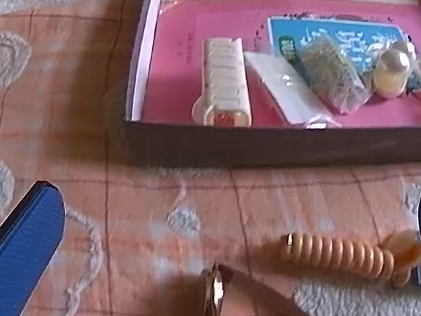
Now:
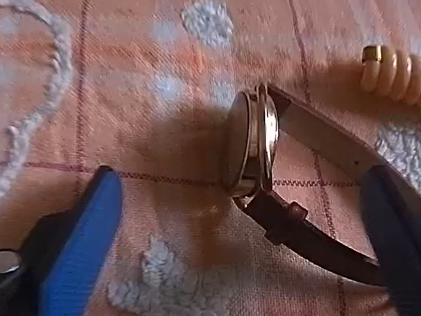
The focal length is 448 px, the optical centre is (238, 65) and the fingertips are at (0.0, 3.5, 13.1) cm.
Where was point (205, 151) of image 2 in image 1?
[185, 301]
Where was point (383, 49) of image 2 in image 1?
[294, 236]
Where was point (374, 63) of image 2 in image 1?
[287, 246]
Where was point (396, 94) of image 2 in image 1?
[303, 262]
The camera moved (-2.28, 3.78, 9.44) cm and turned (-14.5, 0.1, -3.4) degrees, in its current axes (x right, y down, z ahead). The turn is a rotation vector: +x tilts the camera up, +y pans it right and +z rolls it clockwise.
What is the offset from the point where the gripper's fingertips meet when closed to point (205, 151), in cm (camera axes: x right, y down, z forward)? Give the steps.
Same point in image 1: (185, 301)
Lens distortion: too large to triangulate
Depth by eye ≈ 13.3 cm
Right of the camera = (x - centre x) × depth / focal length = (205 - 238) × 13.3 / 448 = -1.0 cm
Down from the camera = (y - centre y) × depth / focal length = (151 - 65) × 13.3 / 448 = 2.6 cm
From the fingertips = (right, down, depth) - fingertips = (-1.0, 2.6, 13.3) - (0.0, 3.5, 13.1) = (-1.0, -0.9, 0.2) cm
Is that point where the fingertips would close? yes
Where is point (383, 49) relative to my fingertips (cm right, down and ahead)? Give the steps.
Same point in image 1: (294, 236)
Lens distortion: significant, but it mostly cancels in the depth
Corrected for the turn = (294, 236) rotated by (14.5, -0.1, 3.4) degrees = (283, 118)
Shift in x = 283 - 383 = -100 px
Pixels from centre = 283 - 238 = 45 px
Depth = (focal length × move right - pixels from centre × move ahead) / shift = (448 × (-2.28) - 45 × 9.44) / (-100) = (-1021.44 - 424.8) / (-100) = -1446.24 / (-100) = 14.5 cm
Right of the camera ≈ 4.9 cm
Down from the camera ≈ -0.5 cm
From the fingertips = (right, down, depth) - fingertips = (4.9, -0.5, 14.5) - (0.0, 3.5, 13.1) = (4.9, -4.0, 1.4) cm
Is that point where the fingertips would close? no
